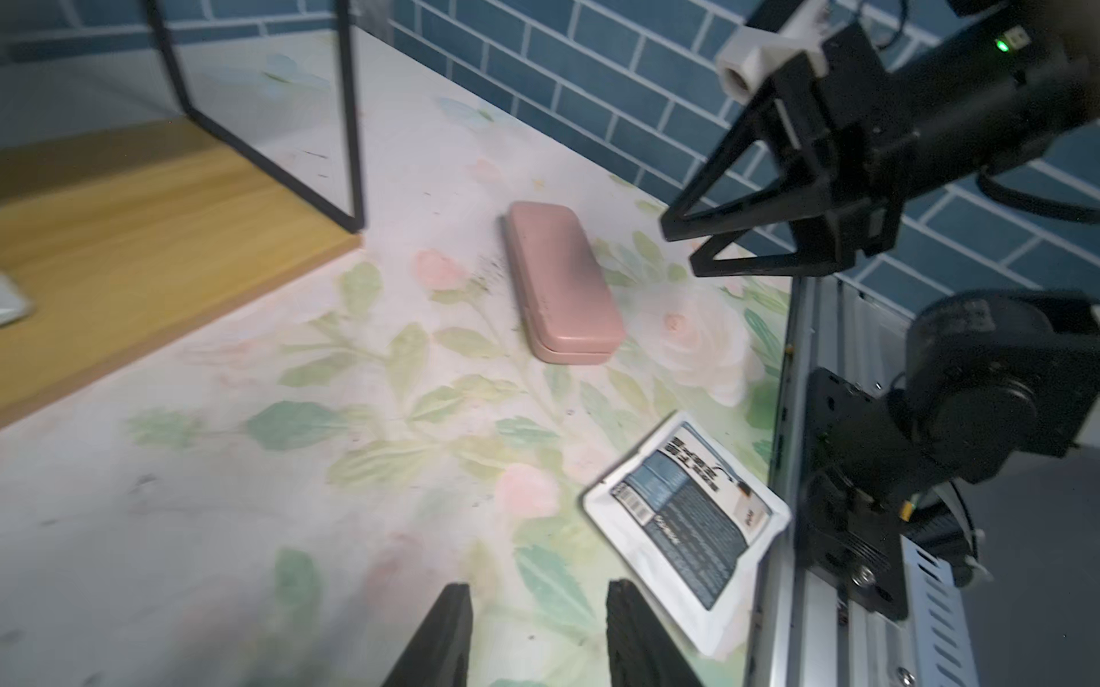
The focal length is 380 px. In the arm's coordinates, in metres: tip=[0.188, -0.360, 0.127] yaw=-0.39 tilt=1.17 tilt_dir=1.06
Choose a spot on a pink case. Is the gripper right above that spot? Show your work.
Pink case: at (562, 285)
Where the gripper would land: (471, 644)
Offset right in the picture: about 0.041 m
Offset up in the picture: about 0.213 m
Picture right, in the arm's axes = (cos(yaw), sin(yaw)) = (cos(-0.39), sin(-0.39)) = (0.925, -0.380)
Picture up, in the arm's axes = (-sin(yaw), cos(yaw)) = (0.380, 0.925)
Move = offset right * picture right + offset up * picture up = 0.041 * (0.925, -0.380) + 0.213 * (0.380, 0.925) = (0.119, 0.181) m
New position = tip + move = (0.188, -0.360) + (0.119, 0.181) = (0.307, -0.179) m
Distance to move = sqrt(0.119^2 + 0.181^2) = 0.217 m
Lined up (within 0.02 m)? 0.217 >= 0.02, so no
